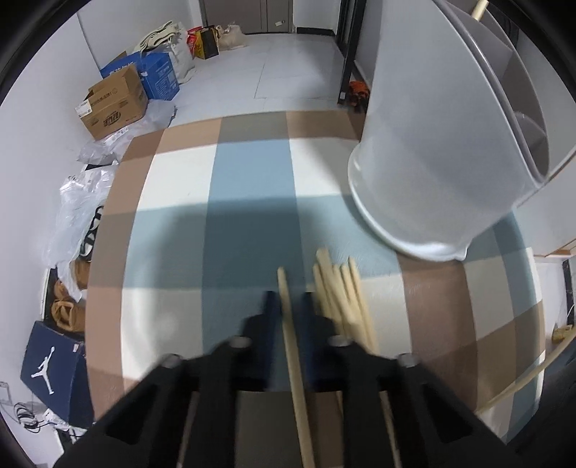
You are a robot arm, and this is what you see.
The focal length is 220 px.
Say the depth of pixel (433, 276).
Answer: approximately 13.2 centimetres
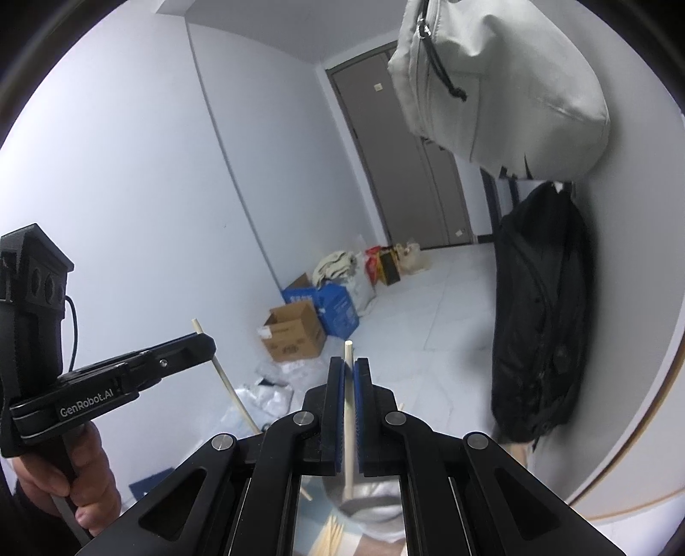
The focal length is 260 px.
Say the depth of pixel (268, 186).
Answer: approximately 143.5 centimetres
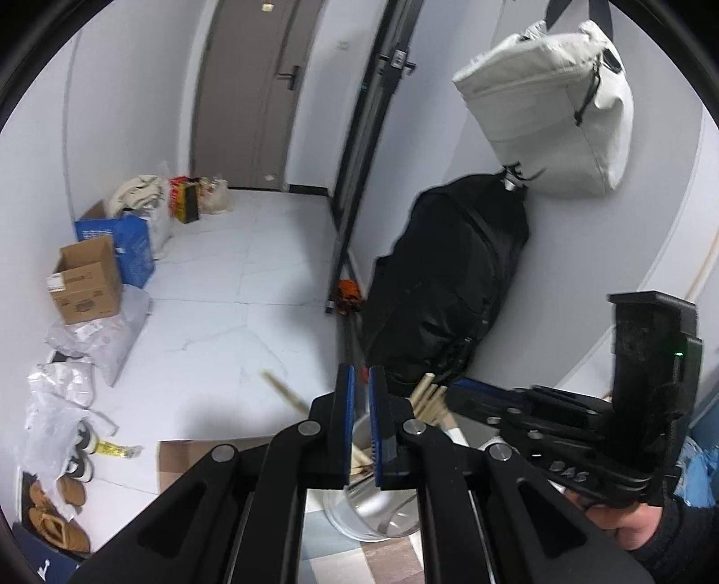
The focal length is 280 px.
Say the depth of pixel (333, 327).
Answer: approximately 111.8 centimetres
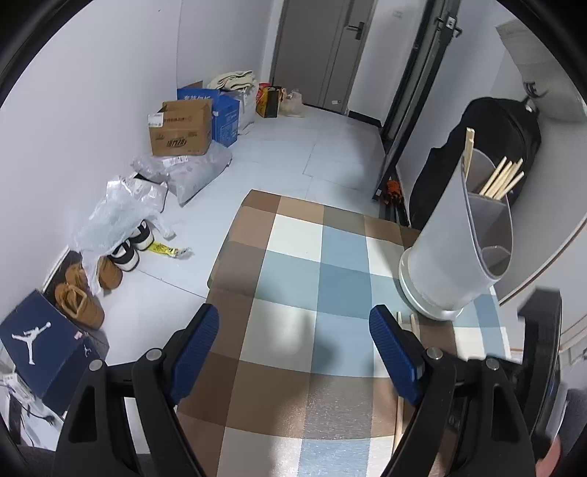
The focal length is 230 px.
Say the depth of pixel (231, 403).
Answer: approximately 15.0 centimetres
